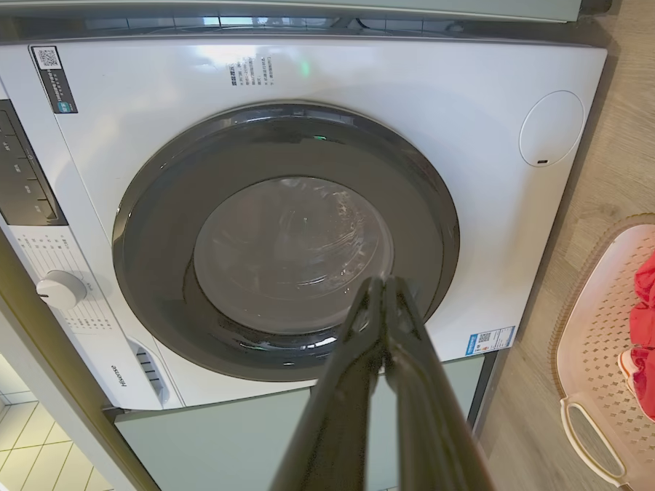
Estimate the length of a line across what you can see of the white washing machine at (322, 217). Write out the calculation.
True size: about 81.7 cm
Opposite edges: (3, 228), (556, 209)
Size in pixels = sqrt((556 - 3)^2 + (228 - 209)^2) = 553 px
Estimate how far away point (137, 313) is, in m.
0.501
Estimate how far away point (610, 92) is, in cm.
53.7
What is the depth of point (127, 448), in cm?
70.0
